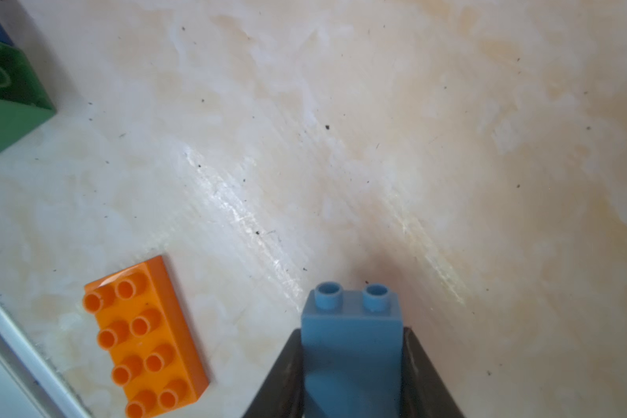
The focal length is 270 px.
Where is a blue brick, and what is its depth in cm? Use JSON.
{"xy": [350, 321], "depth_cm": 8.1}
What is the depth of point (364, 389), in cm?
8.3
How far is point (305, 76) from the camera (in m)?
0.118
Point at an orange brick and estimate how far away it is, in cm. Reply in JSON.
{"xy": [132, 303], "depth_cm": 11.8}
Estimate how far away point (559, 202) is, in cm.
11.6
